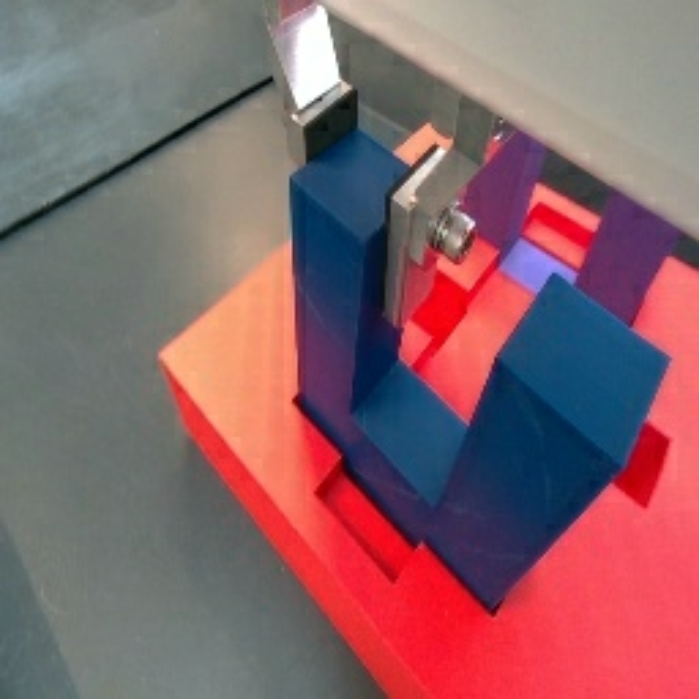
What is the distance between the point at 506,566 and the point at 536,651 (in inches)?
1.17

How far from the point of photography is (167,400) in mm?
259

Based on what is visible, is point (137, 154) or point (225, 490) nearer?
point (225, 490)

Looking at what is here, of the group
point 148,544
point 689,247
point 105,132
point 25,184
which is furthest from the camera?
point 105,132

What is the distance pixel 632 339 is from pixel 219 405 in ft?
0.512

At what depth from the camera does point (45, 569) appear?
0.209m

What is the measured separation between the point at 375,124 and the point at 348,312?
32.5 cm

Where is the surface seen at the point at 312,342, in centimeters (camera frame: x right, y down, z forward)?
(-1.1, -0.2, 16.4)

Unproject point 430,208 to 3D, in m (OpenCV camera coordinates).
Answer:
(0.023, -0.027, 0.110)

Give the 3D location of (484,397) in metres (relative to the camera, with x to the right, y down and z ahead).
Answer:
(0.037, 0.009, 0.110)

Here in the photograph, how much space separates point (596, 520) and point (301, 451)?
120mm

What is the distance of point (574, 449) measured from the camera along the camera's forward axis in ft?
0.313

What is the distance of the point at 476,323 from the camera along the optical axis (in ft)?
0.757

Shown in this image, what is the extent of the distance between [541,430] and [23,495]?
25.8cm

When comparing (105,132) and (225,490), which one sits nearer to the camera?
(225,490)

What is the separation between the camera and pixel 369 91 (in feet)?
1.421

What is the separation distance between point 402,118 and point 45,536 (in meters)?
0.377

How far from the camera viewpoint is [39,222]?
34.2cm

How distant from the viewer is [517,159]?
215 mm

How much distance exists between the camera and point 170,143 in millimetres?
401

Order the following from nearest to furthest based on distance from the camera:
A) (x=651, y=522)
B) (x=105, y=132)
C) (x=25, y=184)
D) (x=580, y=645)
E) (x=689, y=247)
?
(x=580, y=645) → (x=651, y=522) → (x=689, y=247) → (x=25, y=184) → (x=105, y=132)

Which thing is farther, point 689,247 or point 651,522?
point 689,247

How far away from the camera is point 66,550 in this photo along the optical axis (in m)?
0.214
